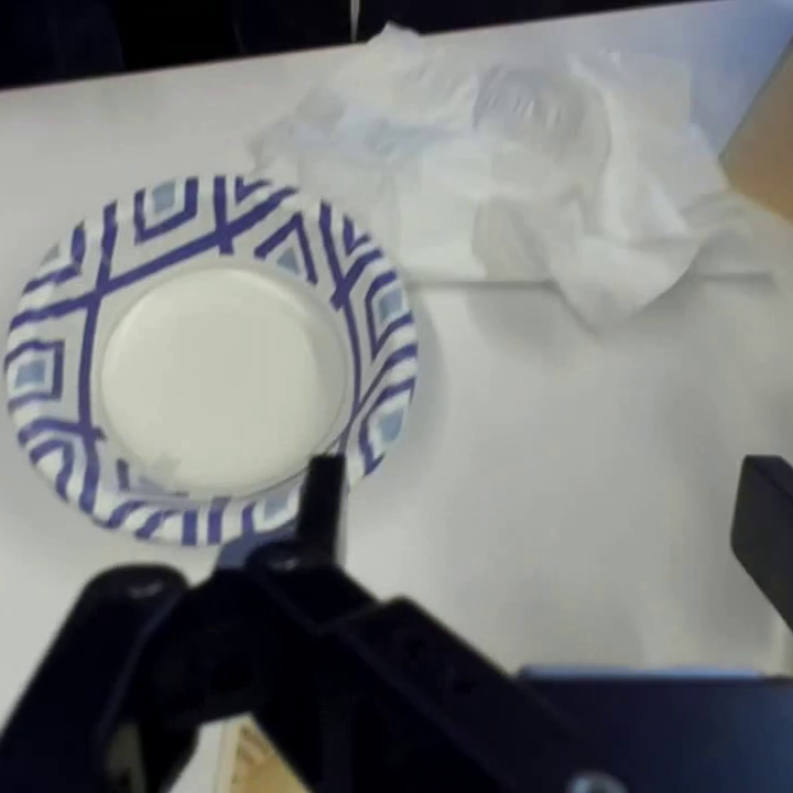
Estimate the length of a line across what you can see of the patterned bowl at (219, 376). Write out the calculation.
Real span ~ 14.9 cm
Edges: (32, 461), (382, 252)
Span in the image = sqrt((382 - 32)**2 + (461 - 252)**2) = 408 px
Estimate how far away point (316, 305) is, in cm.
33.9
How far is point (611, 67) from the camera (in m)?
0.353
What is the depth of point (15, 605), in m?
0.294
